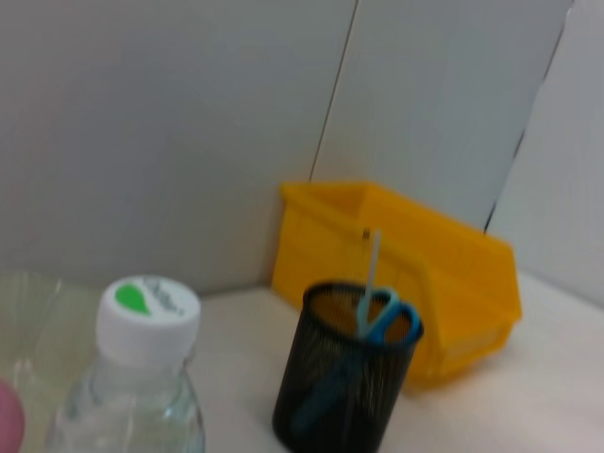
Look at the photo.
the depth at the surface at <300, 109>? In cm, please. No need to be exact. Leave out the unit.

55

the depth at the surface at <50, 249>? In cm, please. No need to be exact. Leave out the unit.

45

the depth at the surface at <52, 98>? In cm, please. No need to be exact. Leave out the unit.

40

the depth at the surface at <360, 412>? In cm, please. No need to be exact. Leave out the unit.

38

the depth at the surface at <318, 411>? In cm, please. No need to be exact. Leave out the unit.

38

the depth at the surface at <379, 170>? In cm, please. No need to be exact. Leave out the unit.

67

